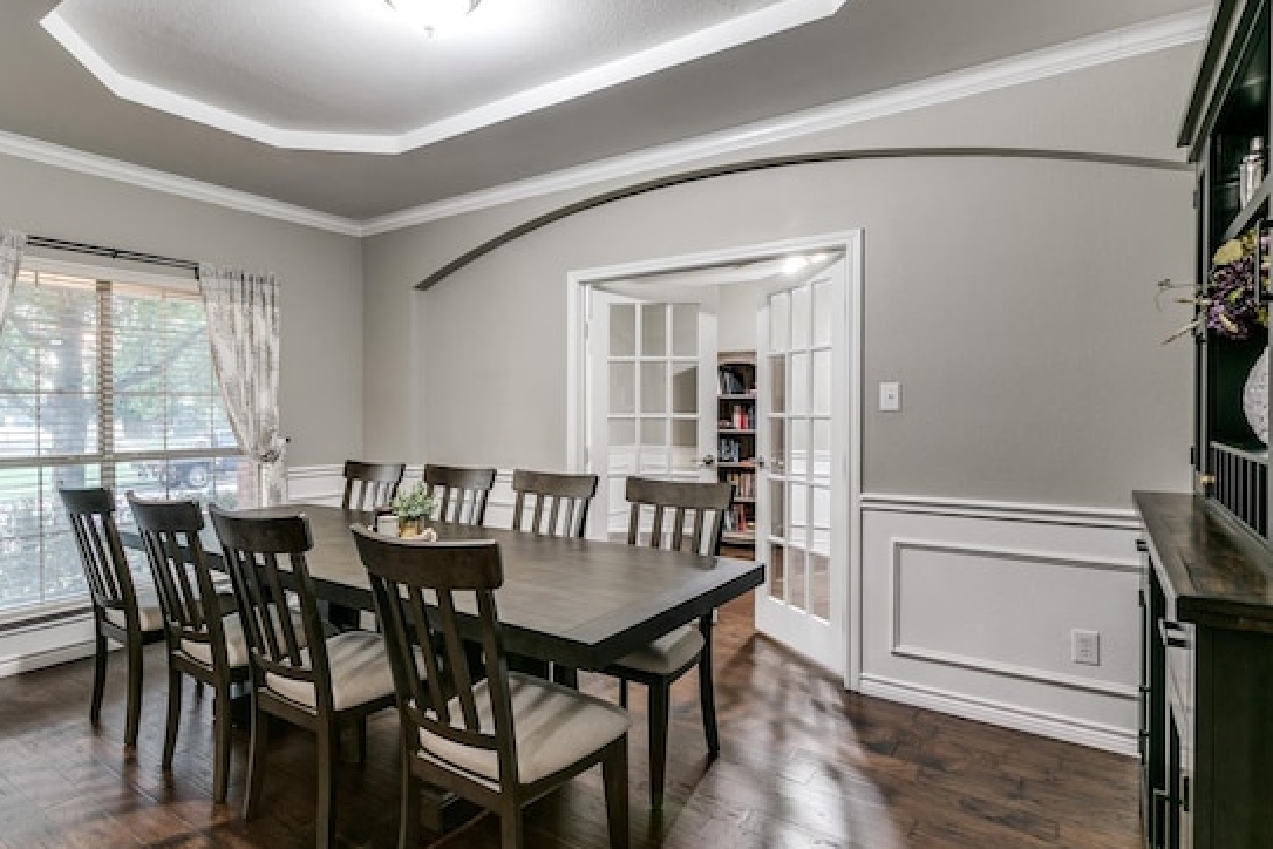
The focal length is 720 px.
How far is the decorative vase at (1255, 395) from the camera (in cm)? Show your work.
Edge pixels: (1264, 348), (1264, 444)
True size ≈ 20.8 cm
Size in the image = 444 - 348 = 96 px
Depth = focal length · true size / size in the image = 720 · 20.8 / 96 = 156.0 cm
